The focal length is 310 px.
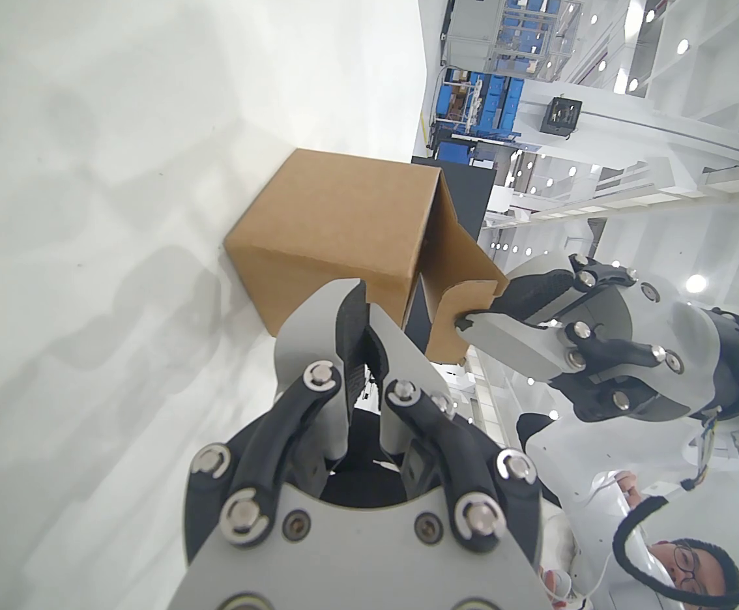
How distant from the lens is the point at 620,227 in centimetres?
586.9

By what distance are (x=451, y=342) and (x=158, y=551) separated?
0.176 meters

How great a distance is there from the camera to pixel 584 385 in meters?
0.140

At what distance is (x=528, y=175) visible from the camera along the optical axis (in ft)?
20.844

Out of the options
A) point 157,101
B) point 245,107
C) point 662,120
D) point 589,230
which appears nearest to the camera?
point 157,101

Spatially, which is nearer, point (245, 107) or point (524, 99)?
point (245, 107)

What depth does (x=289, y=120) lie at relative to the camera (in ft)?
0.563

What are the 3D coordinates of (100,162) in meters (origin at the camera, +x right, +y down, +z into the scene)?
(-0.075, -0.040, 0.081)

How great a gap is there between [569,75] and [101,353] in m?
8.060

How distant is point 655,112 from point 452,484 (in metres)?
7.404

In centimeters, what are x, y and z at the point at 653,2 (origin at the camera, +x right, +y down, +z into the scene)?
(446.7, -474.7, 429.6)

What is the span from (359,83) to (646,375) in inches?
10.98

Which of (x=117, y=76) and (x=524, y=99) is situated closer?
(x=117, y=76)

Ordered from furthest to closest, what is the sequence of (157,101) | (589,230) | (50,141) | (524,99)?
1. (589,230)
2. (524,99)
3. (157,101)
4. (50,141)

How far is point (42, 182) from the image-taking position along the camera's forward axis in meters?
0.069

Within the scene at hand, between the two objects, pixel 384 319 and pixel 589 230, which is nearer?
pixel 384 319

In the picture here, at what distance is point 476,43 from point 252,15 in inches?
241.83

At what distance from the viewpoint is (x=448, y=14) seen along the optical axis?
4.538m

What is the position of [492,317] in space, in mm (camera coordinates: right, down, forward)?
(55, 6, 139)

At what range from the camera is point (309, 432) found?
7.6cm

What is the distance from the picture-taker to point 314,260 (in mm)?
130

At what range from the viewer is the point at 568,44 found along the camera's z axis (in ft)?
15.426

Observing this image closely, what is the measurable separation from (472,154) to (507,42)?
2.001 meters
